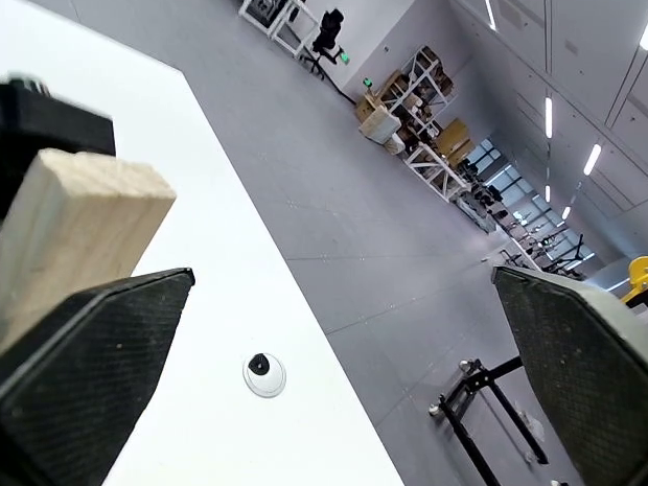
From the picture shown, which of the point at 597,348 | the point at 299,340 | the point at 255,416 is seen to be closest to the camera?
the point at 597,348

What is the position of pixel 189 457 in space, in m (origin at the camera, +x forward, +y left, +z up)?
(0.271, 0.116, -0.186)

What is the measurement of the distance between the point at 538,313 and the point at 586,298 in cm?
1.4

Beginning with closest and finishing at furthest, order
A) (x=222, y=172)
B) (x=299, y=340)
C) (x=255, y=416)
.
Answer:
(x=255, y=416) < (x=299, y=340) < (x=222, y=172)

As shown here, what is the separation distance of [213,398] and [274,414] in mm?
72

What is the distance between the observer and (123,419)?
0.070 m

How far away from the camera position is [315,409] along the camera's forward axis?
1.273 ft

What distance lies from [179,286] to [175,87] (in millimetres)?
724

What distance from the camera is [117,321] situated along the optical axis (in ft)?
0.220

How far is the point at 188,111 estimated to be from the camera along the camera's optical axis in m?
0.653

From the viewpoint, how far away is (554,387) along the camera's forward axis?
68 mm

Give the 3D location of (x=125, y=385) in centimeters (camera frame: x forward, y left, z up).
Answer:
(7.0, 4.4, -3.1)

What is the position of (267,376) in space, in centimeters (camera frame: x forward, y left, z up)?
(37.3, 6.8, -16.0)

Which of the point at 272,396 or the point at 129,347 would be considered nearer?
the point at 129,347

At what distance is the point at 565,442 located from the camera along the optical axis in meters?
0.065

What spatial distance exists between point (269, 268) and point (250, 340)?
0.456ft

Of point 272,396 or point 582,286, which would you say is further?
point 272,396

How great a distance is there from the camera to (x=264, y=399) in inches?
13.88

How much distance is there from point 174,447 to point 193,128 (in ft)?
1.789

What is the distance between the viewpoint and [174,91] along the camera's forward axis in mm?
667

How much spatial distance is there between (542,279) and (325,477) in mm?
367

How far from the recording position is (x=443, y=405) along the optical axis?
5.825 feet
